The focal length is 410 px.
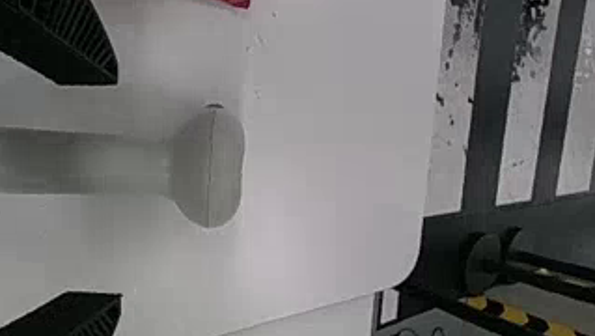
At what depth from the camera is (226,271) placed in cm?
29.5

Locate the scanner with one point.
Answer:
(207, 165)

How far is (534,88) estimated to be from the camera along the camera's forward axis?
2.198 m

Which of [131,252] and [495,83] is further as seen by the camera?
[495,83]

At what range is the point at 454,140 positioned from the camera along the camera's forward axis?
1.804m

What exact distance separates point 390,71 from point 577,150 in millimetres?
2821

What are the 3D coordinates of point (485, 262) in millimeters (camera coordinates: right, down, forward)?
(909, 460, 2012)

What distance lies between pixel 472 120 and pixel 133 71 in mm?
1868

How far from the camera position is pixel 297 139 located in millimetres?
320

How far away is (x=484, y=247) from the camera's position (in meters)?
2.017

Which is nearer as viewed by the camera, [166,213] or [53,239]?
[53,239]

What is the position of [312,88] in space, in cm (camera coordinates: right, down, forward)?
(1.1, -6.2, 32.4)

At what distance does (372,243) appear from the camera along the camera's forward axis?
0.392 metres

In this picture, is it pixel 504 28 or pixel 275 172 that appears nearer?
pixel 275 172

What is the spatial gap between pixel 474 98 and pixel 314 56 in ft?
5.692

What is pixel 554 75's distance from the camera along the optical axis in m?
2.330

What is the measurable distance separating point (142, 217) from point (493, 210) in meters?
2.153

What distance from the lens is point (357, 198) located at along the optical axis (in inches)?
14.62
